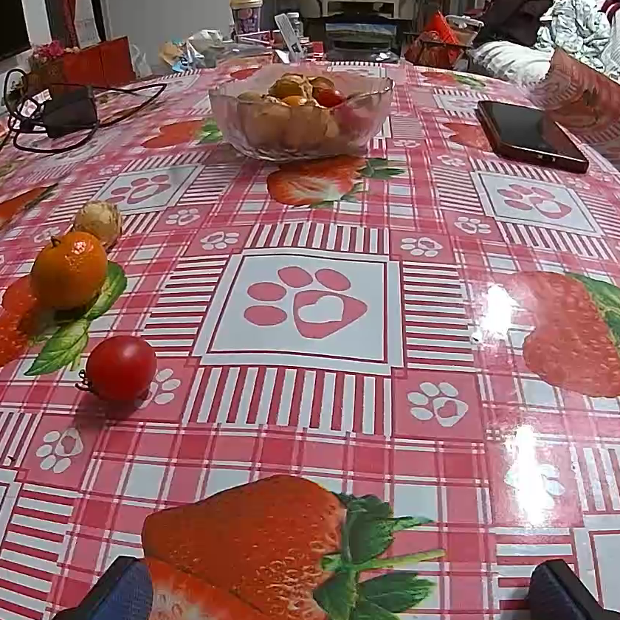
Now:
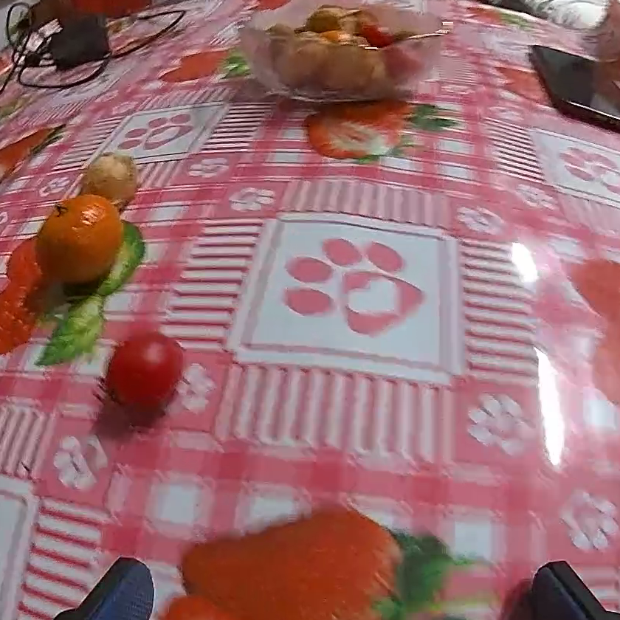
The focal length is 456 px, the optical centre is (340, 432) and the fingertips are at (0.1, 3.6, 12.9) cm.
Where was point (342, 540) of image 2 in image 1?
[290, 503]
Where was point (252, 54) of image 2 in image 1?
[224, 120]
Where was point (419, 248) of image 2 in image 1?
[365, 271]
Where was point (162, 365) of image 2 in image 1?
[138, 362]
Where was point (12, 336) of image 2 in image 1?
[5, 354]
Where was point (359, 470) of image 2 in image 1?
[307, 445]
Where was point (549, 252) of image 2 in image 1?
[486, 267]
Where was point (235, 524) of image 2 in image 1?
[195, 495]
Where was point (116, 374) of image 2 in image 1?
[96, 369]
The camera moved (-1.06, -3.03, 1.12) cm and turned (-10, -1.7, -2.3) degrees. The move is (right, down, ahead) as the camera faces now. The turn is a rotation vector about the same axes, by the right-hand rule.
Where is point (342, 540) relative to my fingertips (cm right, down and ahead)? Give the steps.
Match in image 1: (290, 503)
Lens distortion: small
Without the rotation = (290, 503) rotated by (10, 1.7, 2.3) degrees = (303, 421)
Disparity in y = 421 - 540 = -119 px
Pixels from centre = 421 - 432 = -11 px
Depth = (focal length · move down - pixels from centre · move ahead) / disparity = (456 · (-3.03) - (-11) · 1.12) / (-119) = (-1381.68 - (-12.32)) / (-119) = -1369.36 / (-119) = 11.5 cm
Right of the camera = (x - centre x) · depth / focal length = (342 - 340) · 11.5 / 456 = 0.1 cm
Down from the camera = (y - centre y) · depth / focal length = (540 - 432) · 11.5 / 456 = 2.7 cm
Offset = (right, down, depth) - fingertips = (0.1, 2.7, 11.5) - (0.1, 3.6, 12.9) = (0.0, -0.9, -1.4) cm
Between the fingers? maybe
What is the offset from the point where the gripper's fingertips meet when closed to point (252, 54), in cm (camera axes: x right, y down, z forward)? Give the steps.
Match in image 1: (224, 120)
Lens distortion: too large to triangulate
Estimated depth ≈ 18.9 cm
Right of the camera ≈ -5.0 cm
Down from the camera ≈ -21.4 cm
Offset = (right, down, depth) - fingertips = (-5.0, -21.4, 18.9) - (0.1, 3.6, 12.9) = (-5.1, -25.0, 6.0) cm
Between the fingers? no
